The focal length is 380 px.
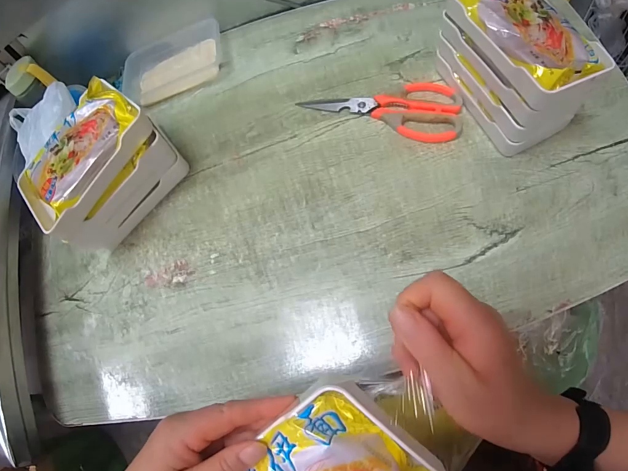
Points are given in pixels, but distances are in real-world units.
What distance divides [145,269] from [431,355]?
37.3 centimetres

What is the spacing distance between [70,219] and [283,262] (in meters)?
0.241

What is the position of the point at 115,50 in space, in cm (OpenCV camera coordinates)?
(-34.0, -30.5, 51.8)

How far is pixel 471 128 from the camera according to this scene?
42.2cm

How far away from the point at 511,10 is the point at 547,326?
24.05 inches

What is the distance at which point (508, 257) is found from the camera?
37.4cm

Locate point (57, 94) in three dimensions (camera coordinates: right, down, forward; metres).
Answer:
(-0.355, -0.189, 0.403)

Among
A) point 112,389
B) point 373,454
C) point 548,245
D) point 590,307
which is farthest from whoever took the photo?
point 590,307

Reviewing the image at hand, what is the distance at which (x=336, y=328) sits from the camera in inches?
15.17

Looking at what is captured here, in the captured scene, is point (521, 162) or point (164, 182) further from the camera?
point (164, 182)

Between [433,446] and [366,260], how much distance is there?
210 mm

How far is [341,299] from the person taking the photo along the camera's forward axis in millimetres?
394

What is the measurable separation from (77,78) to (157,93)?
16.7 cm

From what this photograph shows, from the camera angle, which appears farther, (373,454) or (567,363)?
(567,363)

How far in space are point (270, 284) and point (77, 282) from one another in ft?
0.975

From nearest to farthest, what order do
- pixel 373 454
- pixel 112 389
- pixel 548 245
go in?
pixel 373 454 < pixel 548 245 < pixel 112 389

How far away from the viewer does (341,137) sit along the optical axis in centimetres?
44.7

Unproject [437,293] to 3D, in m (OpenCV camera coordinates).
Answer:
(0.071, 0.034, 0.208)

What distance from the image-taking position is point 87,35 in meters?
0.491

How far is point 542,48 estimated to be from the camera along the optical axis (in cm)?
27.8

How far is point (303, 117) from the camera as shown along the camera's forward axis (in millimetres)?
466

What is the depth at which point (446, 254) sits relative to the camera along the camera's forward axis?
0.388 metres
